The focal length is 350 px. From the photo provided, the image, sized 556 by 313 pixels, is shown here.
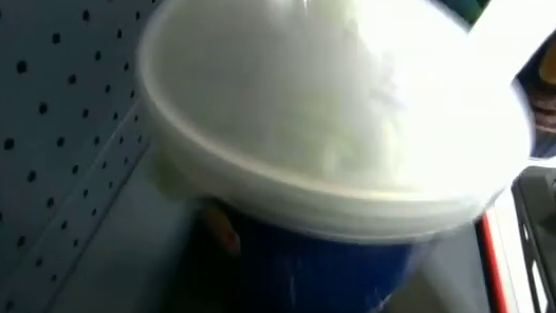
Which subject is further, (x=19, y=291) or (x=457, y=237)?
(x=457, y=237)

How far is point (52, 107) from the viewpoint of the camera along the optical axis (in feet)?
0.616

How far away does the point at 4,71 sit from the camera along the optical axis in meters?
0.150

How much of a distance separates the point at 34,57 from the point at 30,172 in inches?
2.47

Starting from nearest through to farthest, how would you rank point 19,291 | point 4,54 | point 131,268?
point 4,54 < point 19,291 < point 131,268

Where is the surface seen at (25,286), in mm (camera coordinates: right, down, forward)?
(-145, 74, 188)

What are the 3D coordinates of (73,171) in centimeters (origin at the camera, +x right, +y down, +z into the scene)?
(-13.4, 1.0, 21.9)

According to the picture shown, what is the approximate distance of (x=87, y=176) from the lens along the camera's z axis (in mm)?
232

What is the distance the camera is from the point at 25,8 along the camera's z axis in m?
0.156

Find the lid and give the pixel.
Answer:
(330, 108)

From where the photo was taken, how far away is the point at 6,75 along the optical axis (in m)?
0.152

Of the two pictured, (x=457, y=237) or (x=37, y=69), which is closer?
(x=37, y=69)

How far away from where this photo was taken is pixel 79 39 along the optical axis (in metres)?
0.197

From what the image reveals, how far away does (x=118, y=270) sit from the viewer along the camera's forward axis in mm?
225

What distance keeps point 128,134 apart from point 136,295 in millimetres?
123

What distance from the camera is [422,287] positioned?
247mm

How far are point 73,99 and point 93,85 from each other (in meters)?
0.021

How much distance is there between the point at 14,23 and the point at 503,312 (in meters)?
0.334
